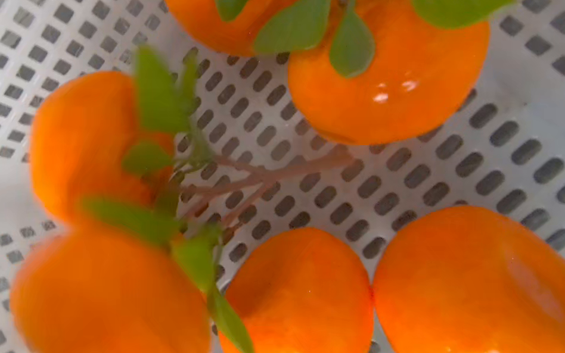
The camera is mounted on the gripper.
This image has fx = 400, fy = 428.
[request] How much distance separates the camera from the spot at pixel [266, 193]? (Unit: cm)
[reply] Depth: 20.1 centimetres.
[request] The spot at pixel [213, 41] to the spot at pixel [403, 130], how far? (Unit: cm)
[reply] Roughly 7.6 centimetres in a straight line.
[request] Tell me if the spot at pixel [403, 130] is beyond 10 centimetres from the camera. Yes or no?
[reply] yes
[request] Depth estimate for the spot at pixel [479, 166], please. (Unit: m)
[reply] Estimated at 0.190 metres.
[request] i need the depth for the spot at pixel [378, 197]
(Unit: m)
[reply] I'd estimate 0.194 metres.
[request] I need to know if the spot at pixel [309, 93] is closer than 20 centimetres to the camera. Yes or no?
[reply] yes
